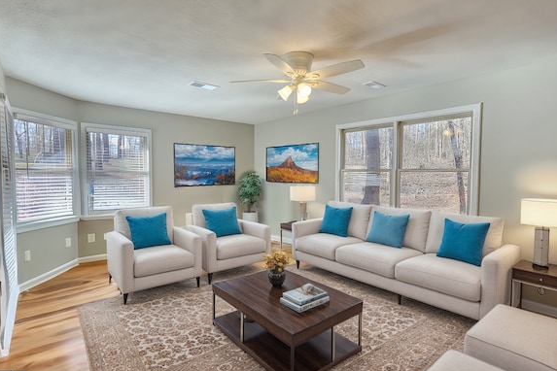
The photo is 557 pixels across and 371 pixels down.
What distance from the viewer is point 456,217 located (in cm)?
344

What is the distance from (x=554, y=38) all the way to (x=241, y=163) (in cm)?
514

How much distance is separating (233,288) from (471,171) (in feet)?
9.94

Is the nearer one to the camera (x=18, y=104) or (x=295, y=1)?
(x=295, y=1)

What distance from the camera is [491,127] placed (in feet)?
11.4

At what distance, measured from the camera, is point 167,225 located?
4.04m

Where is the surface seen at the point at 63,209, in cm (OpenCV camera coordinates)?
(-307, 34, 433)

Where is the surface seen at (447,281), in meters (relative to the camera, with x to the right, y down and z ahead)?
(1.56, 0.88, 2.84)

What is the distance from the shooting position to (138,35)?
8.07ft

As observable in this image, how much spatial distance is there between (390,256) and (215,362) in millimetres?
2094

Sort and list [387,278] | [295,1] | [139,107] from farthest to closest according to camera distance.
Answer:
[139,107]
[387,278]
[295,1]

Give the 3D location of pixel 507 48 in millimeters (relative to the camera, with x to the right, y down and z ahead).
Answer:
(2048, -1228, 2740)

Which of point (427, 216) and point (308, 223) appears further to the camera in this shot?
point (308, 223)

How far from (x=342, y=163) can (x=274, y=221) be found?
202 cm

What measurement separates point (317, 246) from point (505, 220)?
2.15m

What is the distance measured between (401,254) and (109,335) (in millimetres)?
2994

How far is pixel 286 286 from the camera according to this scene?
2706 mm

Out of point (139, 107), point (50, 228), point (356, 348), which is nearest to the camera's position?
point (356, 348)

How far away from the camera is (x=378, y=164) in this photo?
185 inches

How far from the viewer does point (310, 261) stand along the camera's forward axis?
4.24 meters

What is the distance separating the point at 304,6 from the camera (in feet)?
6.70

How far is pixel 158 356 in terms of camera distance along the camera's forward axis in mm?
2316

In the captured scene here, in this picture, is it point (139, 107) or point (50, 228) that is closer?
point (50, 228)
